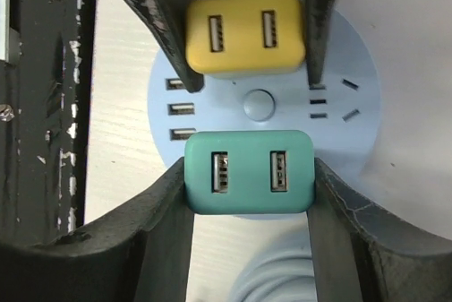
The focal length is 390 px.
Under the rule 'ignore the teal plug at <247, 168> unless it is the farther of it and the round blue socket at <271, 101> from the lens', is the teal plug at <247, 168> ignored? Yes.
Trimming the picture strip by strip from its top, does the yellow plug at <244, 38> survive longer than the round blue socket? No.
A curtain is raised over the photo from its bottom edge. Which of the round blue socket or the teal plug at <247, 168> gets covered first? The teal plug.
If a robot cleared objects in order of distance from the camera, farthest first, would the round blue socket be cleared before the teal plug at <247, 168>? Yes.
